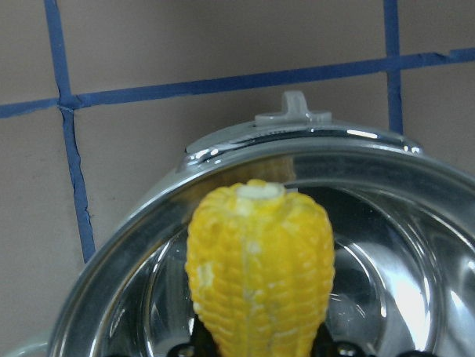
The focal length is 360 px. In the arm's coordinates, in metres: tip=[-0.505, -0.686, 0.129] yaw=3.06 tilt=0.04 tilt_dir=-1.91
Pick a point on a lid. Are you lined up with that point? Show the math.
Lid: pixel (397, 315)
Going straight down, the gripper lands at: (254, 320)
Offset right in the image ~ 0.101 m
Offset up in the image ~ -0.034 m
Image right, in the arm's axes = (cos(yaw), sin(yaw)) = (cos(3.06), sin(3.06)) = (-0.997, 0.082)
Image up, in the arm's axes = (-sin(yaw), cos(yaw)) = (-0.082, -0.997)
Move = offset right * image right + offset up * image up = 0.101 * (-0.997, 0.082) + (-0.034) * (-0.082, -0.997) = (-0.098, 0.042) m
New position = tip + move = (-0.505, -0.686) + (-0.098, 0.042) = (-0.603, -0.644) m
Length of the move = sqrt((-0.098)**2 + 0.042**2) = 0.107 m
Lined up (within 0.02 m)? 0.107 >= 0.02, so no
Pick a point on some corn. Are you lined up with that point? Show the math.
Corn: pixel (259, 264)
Going straight down, the gripper lands at: (254, 320)
Offset right in the image ~ -0.001 m
Offset up in the image ~ 0.037 m
Image right, in the arm's axes = (cos(yaw), sin(yaw)) = (cos(3.06), sin(3.06)) = (-0.997, 0.082)
Image up, in the arm's axes = (-sin(yaw), cos(yaw)) = (-0.082, -0.997)
Move = offset right * image right + offset up * image up = -0.001 * (-0.997, 0.082) + 0.037 * (-0.082, -0.997) = (-0.002, -0.037) m
New position = tip + move = (-0.505, -0.686) + (-0.002, -0.037) = (-0.507, -0.723) m
Length of the move = sqrt((-0.002)**2 + (-0.037)**2) = 0.037 m
Lined up (within 0.02 m)? 0.037 >= 0.02, so no
